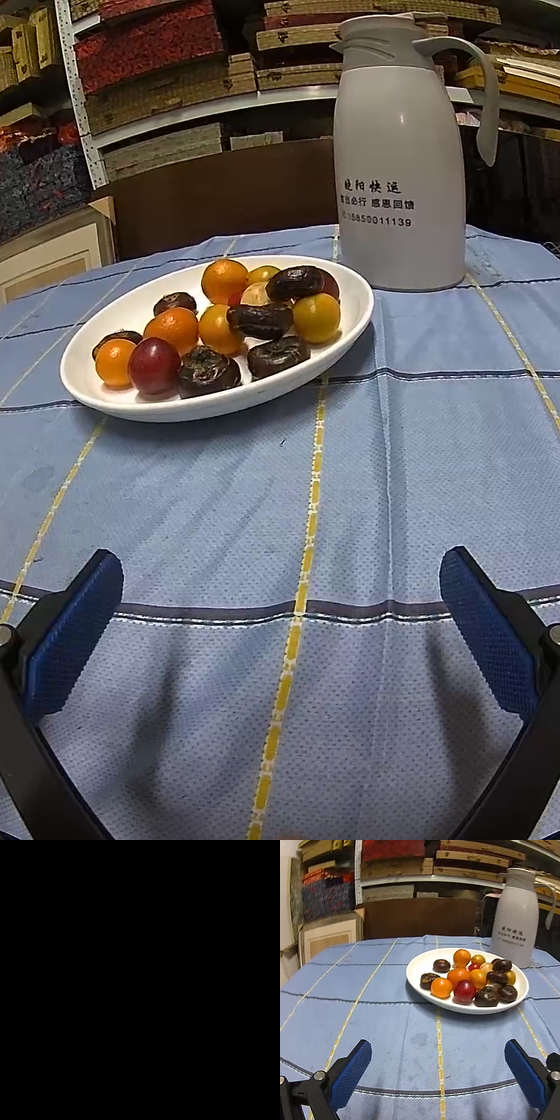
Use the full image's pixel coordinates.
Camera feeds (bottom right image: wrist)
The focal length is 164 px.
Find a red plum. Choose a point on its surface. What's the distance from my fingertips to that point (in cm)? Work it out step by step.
Where the fingertips would meet: pixel (437, 1038), depth: about 13.1 cm
Red plum: pixel (464, 991), depth: about 26.6 cm
Ahead = object depth - fingertip depth = 26.6 - 13.1 = 13.5 cm
Right of the fingertips: about 4.5 cm
Down from the fingertips: about -4.3 cm
Distance = sqrt(ahead^2 + right^2 + down^2) = sqrt(13.5^2 + 4.5^2 + (-4.3)^2) = 14.9 cm
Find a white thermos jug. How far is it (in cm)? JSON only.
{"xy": [515, 917], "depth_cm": 36.8}
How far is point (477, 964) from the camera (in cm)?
36.1
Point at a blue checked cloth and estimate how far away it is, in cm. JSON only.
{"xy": [386, 1033], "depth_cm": 23.3}
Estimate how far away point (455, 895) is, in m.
1.08
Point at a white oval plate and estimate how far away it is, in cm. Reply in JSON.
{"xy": [413, 978], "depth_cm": 31.4}
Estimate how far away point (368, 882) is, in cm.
90.8
